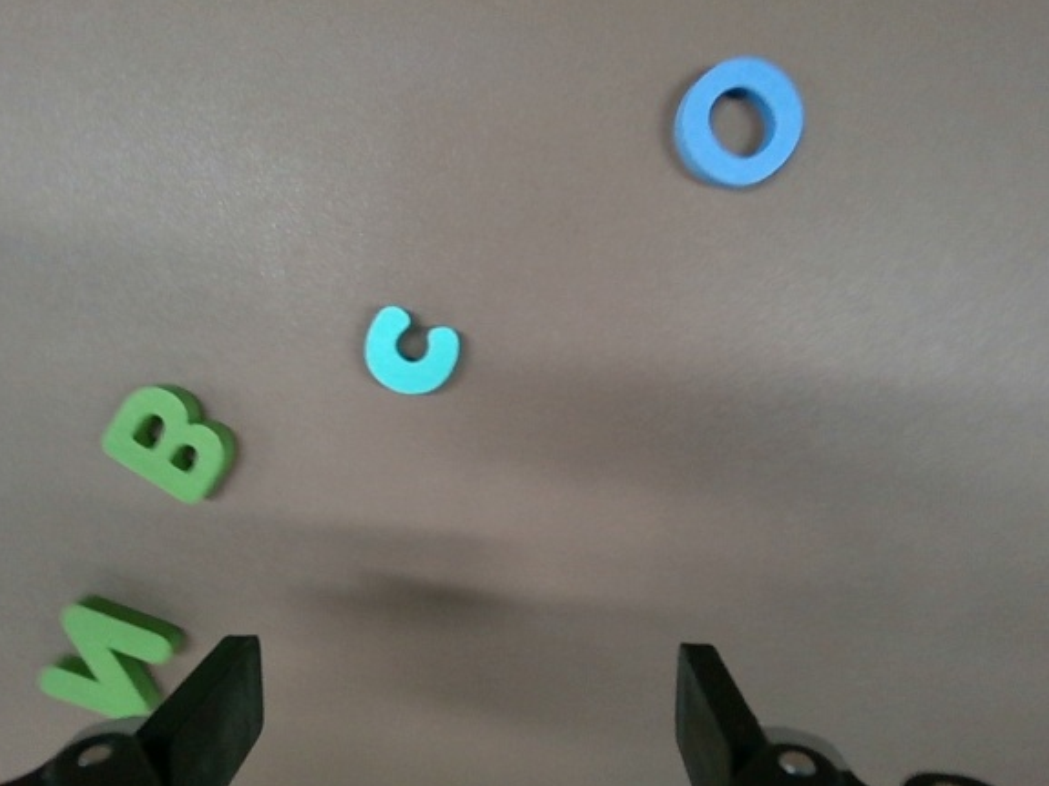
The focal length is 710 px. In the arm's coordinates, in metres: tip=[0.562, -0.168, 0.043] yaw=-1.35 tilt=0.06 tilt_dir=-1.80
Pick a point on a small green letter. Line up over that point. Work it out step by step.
Small green letter: pixel (157, 436)
Going straight down, the gripper lands at: (471, 598)
Error right in the picture ≈ -0.087 m
Error up in the picture ≈ 0.052 m
Picture right, in the arm's axes = (cos(yaw), sin(yaw)) = (cos(-1.35), sin(-1.35)) = (0.219, -0.976)
Picture up, in the arm's axes = (-sin(yaw), cos(yaw)) = (0.976, 0.219)
Move = error right × picture right + error up × picture up = -0.087 × (0.219, -0.976) + 0.052 × (0.976, 0.219) = (0.032, 0.096) m
Target = tip + move = (0.562, -0.168) + (0.032, 0.096) = (0.594, -0.072) m
Length of the move = √(0.032² + 0.096²) = 0.101 m
Lined up before moving (within 0.02 m)? 0.101 ≥ 0.02, so no
